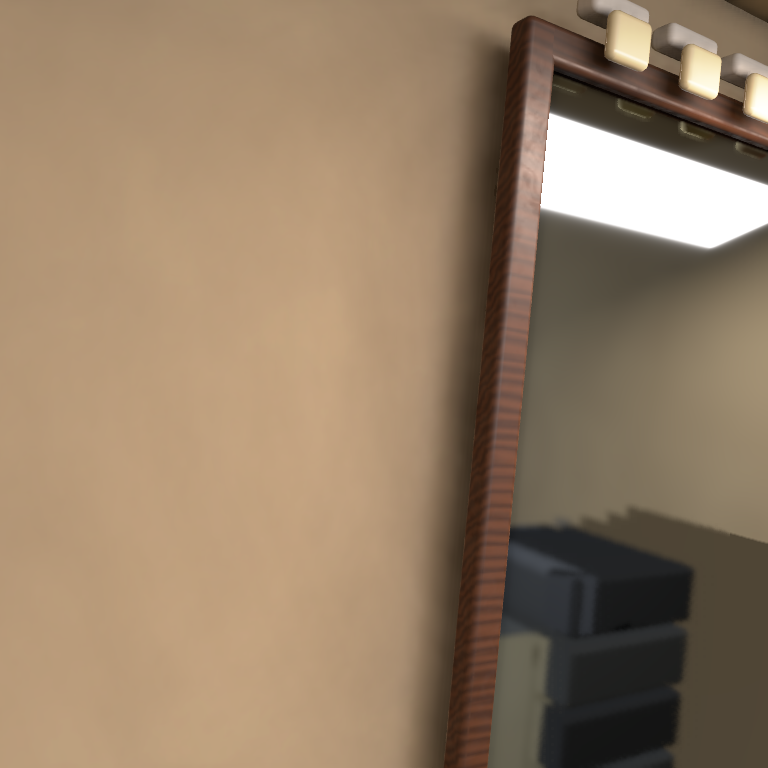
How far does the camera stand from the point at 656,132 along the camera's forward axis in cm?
101.7

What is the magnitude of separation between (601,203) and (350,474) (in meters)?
0.491

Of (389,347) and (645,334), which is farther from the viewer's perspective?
(645,334)

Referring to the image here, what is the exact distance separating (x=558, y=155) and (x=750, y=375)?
51.6 centimetres

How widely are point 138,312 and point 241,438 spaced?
0.179 meters

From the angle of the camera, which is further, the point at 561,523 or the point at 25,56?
the point at 561,523

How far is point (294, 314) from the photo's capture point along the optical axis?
848 mm

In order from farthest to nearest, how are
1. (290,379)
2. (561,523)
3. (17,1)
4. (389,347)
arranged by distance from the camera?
(561,523)
(389,347)
(290,379)
(17,1)

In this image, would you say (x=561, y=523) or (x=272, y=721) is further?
(x=561, y=523)

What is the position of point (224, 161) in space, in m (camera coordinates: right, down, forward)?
(-0.174, -0.243, 0.793)

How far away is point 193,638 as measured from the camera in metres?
0.815

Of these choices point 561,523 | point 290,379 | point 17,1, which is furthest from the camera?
point 561,523

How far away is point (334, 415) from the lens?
0.884 metres

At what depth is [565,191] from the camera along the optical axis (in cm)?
94.0

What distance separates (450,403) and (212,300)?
34.6cm

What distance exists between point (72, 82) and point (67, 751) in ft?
2.229

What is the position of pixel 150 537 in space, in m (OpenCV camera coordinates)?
(-0.251, 0.165, 0.783)

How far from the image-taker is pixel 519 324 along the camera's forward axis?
896 mm

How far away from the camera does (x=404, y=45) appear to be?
89.4 centimetres

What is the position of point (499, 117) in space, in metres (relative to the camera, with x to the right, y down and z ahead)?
(0.155, -0.357, 0.975)

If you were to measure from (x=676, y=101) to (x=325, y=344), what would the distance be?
60.3 cm

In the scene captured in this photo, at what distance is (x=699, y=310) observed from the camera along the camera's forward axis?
1.091 metres

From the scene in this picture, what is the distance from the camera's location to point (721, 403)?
3.722 feet
